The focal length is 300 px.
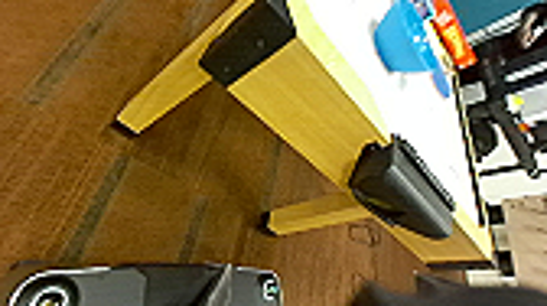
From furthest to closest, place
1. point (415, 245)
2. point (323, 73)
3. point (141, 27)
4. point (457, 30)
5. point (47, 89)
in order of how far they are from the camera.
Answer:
point (141, 27)
point (457, 30)
point (47, 89)
point (415, 245)
point (323, 73)

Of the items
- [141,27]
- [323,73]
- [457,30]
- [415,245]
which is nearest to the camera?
[323,73]

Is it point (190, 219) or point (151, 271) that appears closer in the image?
point (151, 271)

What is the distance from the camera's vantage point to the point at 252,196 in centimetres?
126.0

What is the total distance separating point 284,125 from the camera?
1.528ft

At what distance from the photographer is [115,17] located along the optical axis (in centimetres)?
105.9

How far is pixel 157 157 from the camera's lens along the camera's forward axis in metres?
1.020

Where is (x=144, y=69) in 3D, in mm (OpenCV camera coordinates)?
(-468, -304, 1077)

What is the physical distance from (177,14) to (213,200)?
0.805m

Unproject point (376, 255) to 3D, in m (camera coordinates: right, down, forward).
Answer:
(0.614, 0.613, 1.766)

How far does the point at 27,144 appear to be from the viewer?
78.2 cm

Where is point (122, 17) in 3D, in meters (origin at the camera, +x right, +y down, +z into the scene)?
(-0.552, -0.495, 1.077)

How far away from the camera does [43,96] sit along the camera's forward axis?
32.99 inches

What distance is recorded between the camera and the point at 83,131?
88.1cm

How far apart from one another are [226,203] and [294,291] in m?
0.496

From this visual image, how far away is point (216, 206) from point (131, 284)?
52.1 centimetres

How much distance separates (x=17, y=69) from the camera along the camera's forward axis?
0.815 metres

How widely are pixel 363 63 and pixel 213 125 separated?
813 millimetres

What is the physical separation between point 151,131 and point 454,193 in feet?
3.039

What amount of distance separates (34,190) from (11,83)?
30.2cm

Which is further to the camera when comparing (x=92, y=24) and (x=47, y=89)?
(x=92, y=24)

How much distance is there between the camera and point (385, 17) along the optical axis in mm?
554

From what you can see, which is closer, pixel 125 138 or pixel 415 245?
pixel 415 245
